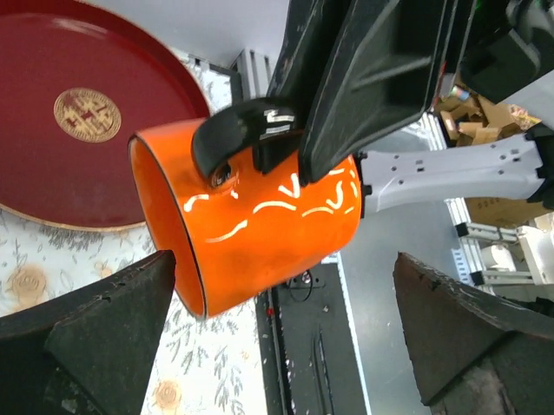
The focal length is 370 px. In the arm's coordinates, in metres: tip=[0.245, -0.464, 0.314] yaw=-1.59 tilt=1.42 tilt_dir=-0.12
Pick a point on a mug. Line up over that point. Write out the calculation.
Mug: at (256, 226)
Where the gripper would land: (281, 259)
Offset right in the image ≈ -0.016 m
Offset up in the image ≈ 0.008 m
Image right, in the arm's axes = (cos(yaw), sin(yaw)) = (cos(-1.59), sin(-1.59)) = (-0.019, -1.000)
Image up, in the arm's axes = (-sin(yaw), cos(yaw)) = (1.000, -0.019)
Move = offset right × image right + offset up × image up = -0.016 × (-0.019, -1.000) + 0.008 × (1.000, -0.019) = (0.008, 0.016) m
Goal = tip + move = (0.245, -0.464) + (0.008, 0.016) = (0.253, -0.448) m
Distance to move = √(0.008² + 0.016²) = 0.018 m
Already lined up (within 0.02 m)? 0.018 < 0.02, so yes
